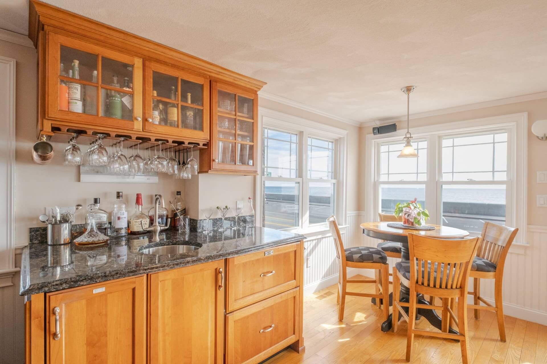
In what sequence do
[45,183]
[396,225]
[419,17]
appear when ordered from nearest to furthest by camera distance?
[419,17] → [45,183] → [396,225]

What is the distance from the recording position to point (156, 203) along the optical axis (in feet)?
6.83

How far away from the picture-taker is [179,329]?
1.61 meters

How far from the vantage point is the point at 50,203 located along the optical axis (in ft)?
6.22

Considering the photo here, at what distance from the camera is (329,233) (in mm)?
3689

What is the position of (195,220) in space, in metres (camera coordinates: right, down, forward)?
(-0.68, 0.33, 2.46)

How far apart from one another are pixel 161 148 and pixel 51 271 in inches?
49.6

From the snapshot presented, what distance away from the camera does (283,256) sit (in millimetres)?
2150

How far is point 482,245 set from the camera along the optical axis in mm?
2824

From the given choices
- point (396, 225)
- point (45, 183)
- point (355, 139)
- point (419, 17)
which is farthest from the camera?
point (355, 139)

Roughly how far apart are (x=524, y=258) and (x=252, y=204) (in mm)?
2836

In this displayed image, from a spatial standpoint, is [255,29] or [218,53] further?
[218,53]

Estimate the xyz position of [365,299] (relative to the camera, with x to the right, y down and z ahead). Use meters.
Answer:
(1.07, 1.37, 3.31)

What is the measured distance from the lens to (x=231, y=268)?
1.81m

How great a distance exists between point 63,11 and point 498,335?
4.02 m

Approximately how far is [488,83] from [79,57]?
3215mm

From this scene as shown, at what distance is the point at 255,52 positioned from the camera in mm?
2043

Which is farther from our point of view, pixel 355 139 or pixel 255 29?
pixel 355 139

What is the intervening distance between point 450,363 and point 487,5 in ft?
7.84

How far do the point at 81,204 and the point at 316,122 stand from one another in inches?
102

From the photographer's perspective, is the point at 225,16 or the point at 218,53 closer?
the point at 225,16

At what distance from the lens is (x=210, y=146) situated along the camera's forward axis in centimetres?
226

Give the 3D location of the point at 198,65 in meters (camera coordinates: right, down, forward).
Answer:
(-0.57, -0.88, 2.14)
